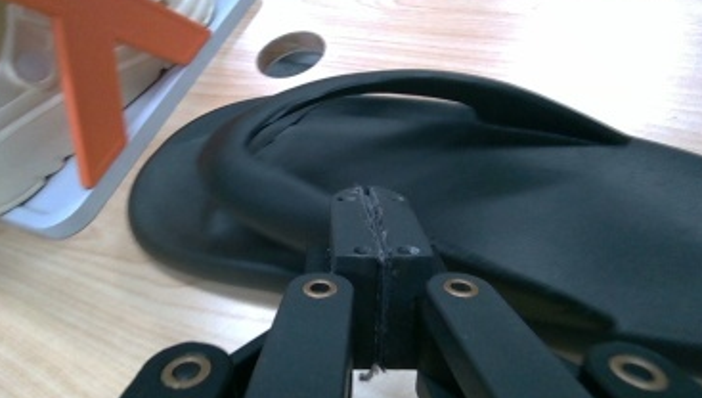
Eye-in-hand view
- I want to know how far the spot at <412, 125> is from the camera.
- 200 millimeters
- Tell me the distance from the viewpoint to the spot at <687, 39>.
- 231 millimeters
- How far is the spot at <412, 125> away from the spot at <79, 18>?
- 177 millimeters
- Work out how far the spot at <79, 18> is from the camera's viewpoint.
- 205 millimeters
